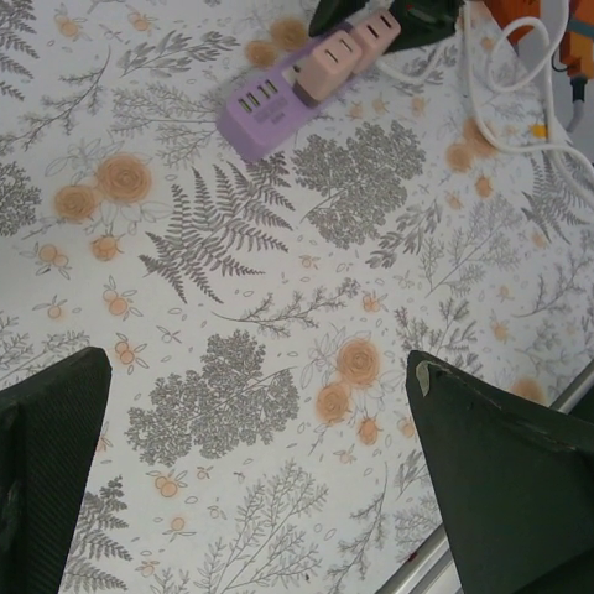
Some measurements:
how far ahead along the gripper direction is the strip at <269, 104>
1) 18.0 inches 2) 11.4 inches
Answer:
2)
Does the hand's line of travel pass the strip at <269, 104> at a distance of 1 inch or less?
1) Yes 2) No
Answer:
2)
